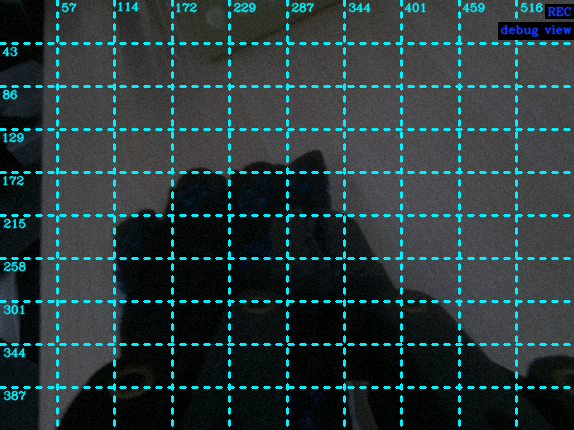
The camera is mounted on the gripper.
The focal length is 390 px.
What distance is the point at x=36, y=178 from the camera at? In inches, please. 14.0 inches
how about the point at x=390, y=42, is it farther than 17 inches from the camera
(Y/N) N
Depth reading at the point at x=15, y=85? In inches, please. 58.4 inches
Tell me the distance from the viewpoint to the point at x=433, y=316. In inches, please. 2.6 inches
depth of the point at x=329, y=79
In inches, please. 7.0 inches
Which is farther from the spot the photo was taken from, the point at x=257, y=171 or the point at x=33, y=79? the point at x=33, y=79
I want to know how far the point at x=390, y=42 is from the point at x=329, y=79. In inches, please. 1.3 inches
